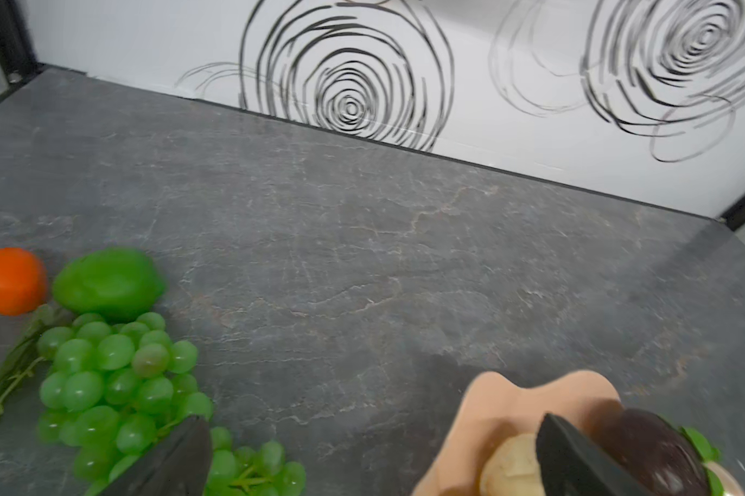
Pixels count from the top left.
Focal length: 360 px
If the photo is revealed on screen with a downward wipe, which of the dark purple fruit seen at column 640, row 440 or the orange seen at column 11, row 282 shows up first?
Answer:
the orange
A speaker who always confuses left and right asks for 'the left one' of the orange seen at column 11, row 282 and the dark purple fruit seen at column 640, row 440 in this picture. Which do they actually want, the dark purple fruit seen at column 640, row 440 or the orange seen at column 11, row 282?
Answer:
the dark purple fruit
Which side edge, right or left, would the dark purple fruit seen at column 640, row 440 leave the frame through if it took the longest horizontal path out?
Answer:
left
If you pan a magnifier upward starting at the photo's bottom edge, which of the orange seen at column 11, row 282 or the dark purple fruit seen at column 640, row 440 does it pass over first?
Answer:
the dark purple fruit
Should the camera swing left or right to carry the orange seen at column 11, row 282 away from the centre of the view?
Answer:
right
